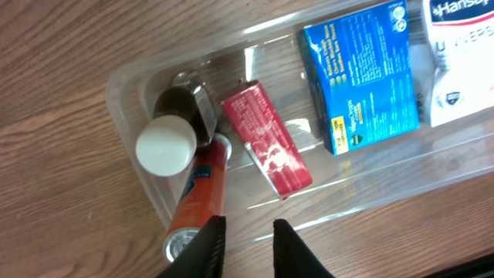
[request] Is the white cap at (x=167, y=141) thinner than 60 mm in width?
a. No
b. Yes
[reply] b
[request] Pick the white cap at (x=167, y=141) as your reference: is the blue box at (x=353, y=46) to the left or to the right in the frame?
a. left
b. right
[reply] b
[request] With respect to the camera, is the white cap at (x=167, y=141) moved farther or closer when it's brought to the blue box at (x=353, y=46)?
a. farther
b. closer
[reply] a
[request] For reaching the white cap at (x=167, y=141), does the blue box at (x=353, y=46) go up or down in the picture?
a. up
b. down
[reply] b
